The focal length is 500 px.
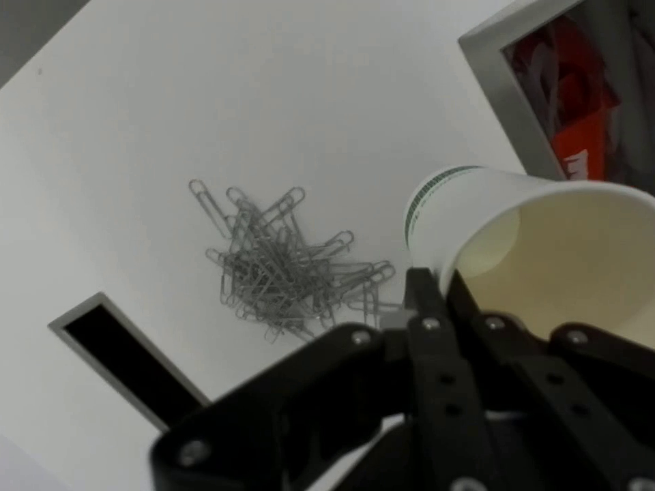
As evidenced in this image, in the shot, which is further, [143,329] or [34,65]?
[143,329]

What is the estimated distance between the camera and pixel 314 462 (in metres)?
0.108

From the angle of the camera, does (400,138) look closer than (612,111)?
Yes

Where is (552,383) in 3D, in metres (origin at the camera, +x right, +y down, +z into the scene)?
(0.043, 0.027, 0.095)

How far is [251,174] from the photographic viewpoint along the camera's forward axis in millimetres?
326

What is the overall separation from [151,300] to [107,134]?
5.27 inches

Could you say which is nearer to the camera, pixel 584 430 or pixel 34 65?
pixel 584 430

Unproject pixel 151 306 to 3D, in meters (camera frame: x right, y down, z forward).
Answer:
(-0.139, 0.048, 0.400)

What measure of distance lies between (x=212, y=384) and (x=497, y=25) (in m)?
0.349

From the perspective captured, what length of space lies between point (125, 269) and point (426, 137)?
24.4cm

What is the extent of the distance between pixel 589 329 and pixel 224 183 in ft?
0.847

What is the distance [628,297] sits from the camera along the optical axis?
172mm

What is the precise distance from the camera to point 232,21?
0.924 ft

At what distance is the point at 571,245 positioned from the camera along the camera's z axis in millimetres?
199

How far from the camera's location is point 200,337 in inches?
16.11

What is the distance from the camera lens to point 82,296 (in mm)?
405

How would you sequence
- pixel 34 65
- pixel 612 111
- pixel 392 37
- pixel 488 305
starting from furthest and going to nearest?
pixel 612 111, pixel 34 65, pixel 392 37, pixel 488 305

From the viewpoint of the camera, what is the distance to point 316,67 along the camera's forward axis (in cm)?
28.8

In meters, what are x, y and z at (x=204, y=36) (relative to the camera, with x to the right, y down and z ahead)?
(-0.070, -0.119, 0.288)

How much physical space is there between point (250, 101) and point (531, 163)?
0.173m

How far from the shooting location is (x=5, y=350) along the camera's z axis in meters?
0.455

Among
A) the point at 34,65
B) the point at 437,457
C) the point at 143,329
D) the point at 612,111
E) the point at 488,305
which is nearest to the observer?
the point at 437,457

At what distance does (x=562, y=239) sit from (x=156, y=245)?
27.5 cm
